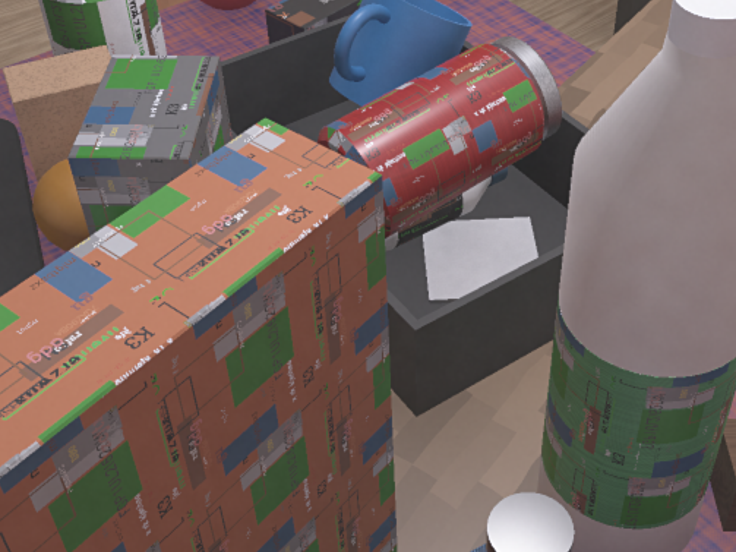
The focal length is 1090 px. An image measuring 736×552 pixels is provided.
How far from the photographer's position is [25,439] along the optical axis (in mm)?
294

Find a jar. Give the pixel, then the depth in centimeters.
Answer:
(451,128), 64.2 centimeters

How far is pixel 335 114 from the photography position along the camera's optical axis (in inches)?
33.92

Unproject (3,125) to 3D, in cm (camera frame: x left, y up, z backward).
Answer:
(28.3, 11.7, -85.7)

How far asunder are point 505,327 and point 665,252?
238mm

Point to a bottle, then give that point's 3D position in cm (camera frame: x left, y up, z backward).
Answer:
[662,284], at (-11.5, -0.3, -42.1)

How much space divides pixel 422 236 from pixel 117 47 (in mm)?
256

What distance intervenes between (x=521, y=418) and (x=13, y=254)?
362mm

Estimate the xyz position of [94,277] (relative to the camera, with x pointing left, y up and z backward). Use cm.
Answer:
(8.4, 0.0, -33.8)

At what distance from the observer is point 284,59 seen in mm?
815

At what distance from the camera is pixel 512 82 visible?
657 mm

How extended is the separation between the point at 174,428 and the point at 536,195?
490 millimetres

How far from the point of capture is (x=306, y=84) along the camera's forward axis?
2.760ft

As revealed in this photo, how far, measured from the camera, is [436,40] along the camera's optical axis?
712mm

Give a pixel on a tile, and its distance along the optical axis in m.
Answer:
(474, 254), 0.734 m

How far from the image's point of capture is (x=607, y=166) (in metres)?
0.42

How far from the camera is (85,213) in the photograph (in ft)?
1.97
